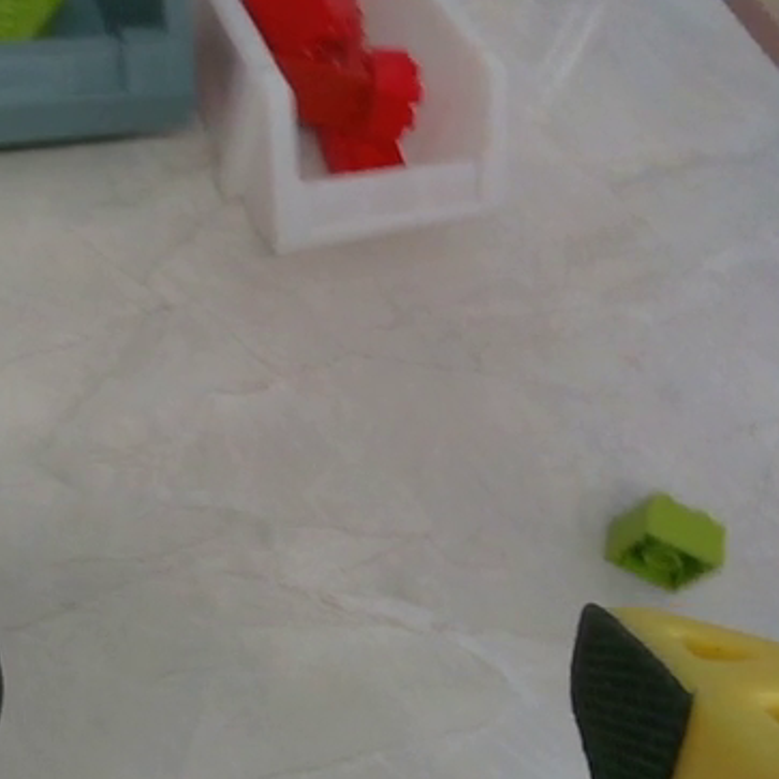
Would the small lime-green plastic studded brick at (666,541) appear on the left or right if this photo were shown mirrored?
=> left
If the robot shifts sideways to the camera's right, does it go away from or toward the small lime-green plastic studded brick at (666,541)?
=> toward
